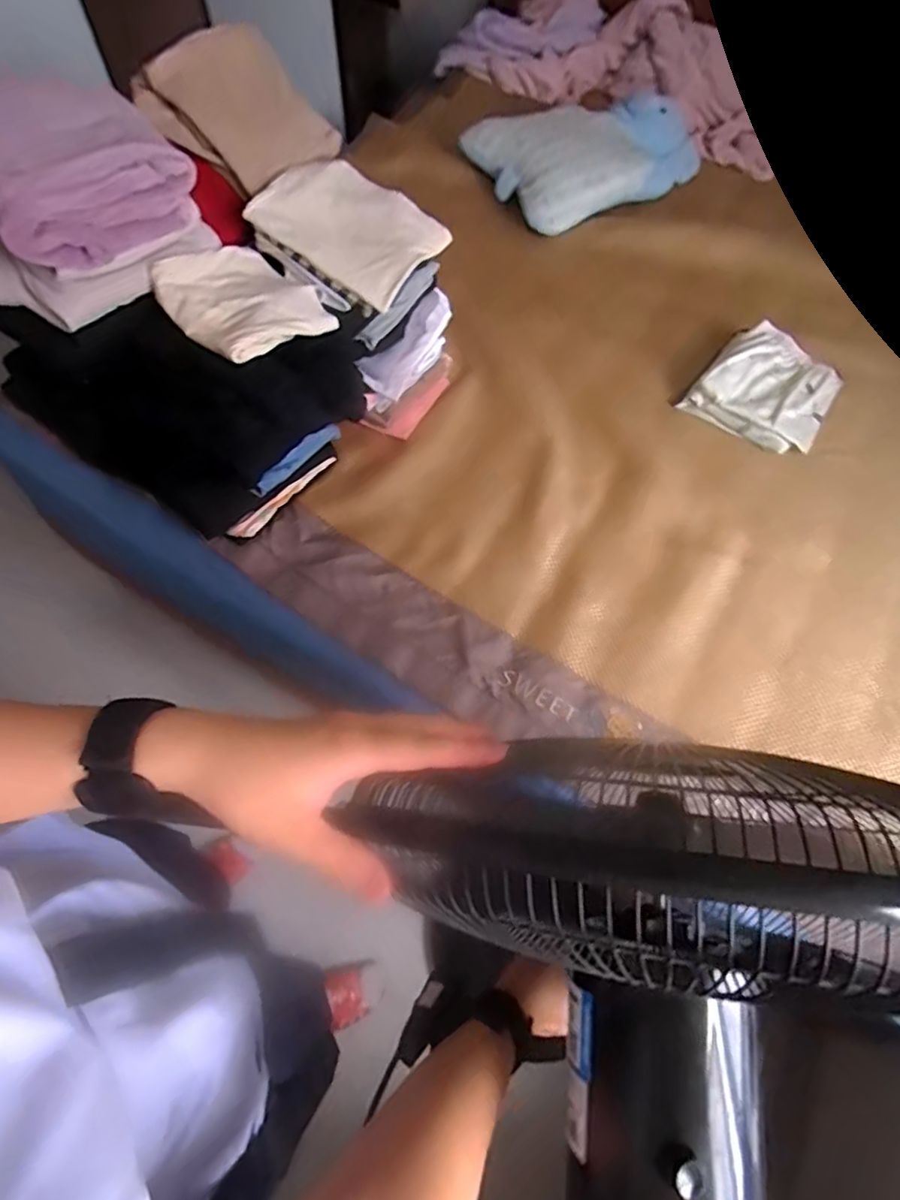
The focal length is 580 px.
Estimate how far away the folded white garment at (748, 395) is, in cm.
105.4
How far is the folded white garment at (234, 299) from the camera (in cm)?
81.2
